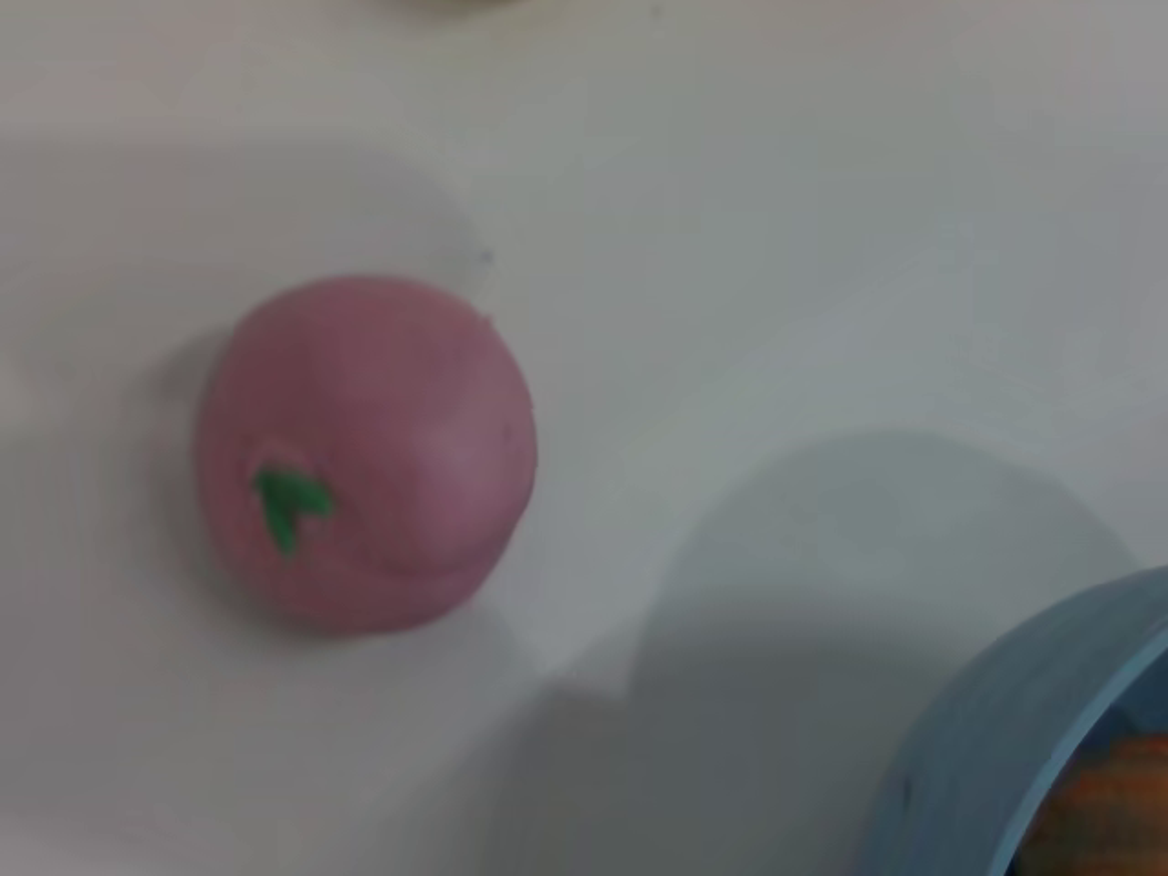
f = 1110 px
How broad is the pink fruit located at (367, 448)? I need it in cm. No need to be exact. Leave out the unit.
6
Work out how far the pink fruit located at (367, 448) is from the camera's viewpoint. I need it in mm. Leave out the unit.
178
